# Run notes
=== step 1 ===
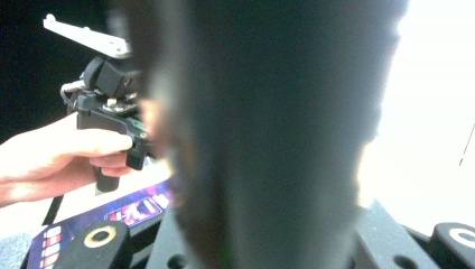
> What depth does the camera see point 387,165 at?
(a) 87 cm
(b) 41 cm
b
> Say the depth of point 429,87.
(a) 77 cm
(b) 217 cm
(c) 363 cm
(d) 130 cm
d
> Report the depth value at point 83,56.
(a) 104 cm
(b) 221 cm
a
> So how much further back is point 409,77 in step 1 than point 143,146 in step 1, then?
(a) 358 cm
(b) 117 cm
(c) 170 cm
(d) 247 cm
b
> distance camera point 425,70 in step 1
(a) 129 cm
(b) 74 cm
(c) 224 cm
a
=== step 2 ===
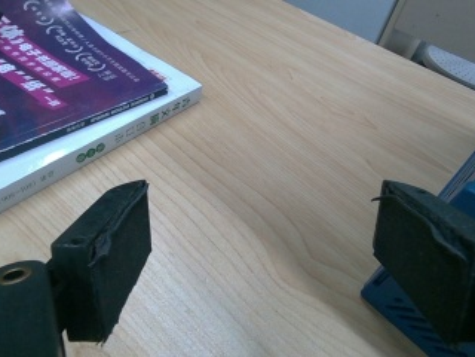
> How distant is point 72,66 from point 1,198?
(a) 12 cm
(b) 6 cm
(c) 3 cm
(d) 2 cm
a
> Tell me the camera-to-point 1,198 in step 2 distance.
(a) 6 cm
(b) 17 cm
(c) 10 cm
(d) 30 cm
b
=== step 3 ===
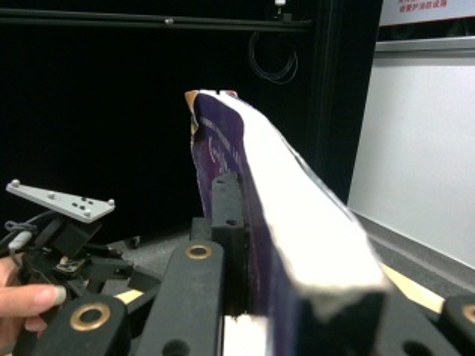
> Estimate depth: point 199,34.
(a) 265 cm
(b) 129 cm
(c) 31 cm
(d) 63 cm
b
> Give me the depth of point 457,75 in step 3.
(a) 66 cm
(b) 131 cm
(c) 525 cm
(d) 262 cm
b
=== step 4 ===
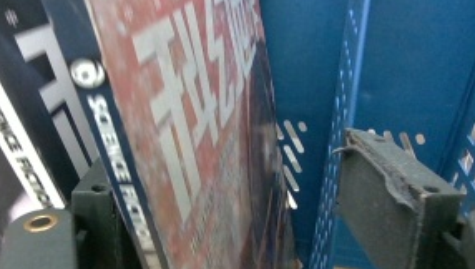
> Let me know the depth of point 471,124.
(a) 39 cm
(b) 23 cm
b
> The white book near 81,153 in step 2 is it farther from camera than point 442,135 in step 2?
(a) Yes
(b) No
b
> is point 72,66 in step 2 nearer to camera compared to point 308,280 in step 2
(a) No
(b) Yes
a
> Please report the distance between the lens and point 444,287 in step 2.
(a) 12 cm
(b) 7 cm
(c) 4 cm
b
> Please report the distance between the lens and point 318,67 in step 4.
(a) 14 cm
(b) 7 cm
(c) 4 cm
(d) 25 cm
d
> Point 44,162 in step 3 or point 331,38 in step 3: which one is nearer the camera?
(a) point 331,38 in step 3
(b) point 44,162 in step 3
b
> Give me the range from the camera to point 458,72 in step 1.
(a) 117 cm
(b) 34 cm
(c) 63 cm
a
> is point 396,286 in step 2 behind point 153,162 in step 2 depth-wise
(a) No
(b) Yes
a
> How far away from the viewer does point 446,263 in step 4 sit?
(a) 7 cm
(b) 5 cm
a
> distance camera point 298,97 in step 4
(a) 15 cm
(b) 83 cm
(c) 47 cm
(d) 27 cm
d
